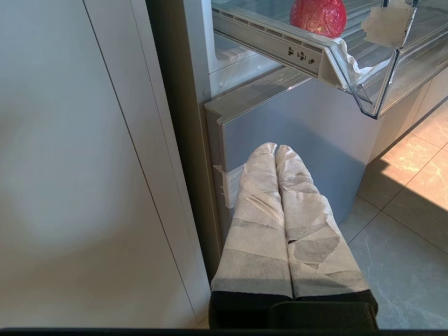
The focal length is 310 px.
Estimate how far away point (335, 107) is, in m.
0.64
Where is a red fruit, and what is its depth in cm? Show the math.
Pixel: (317, 15)
Edge pixels: (290, 19), (346, 19)
Size in the image = 346 - 290 = 56 px
Actual size: about 7.6 cm
Depth = focal length * actual size / size in the image = 310 * 7.6 / 56 = 42.1 cm
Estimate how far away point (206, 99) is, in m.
0.45
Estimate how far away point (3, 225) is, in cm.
34.6
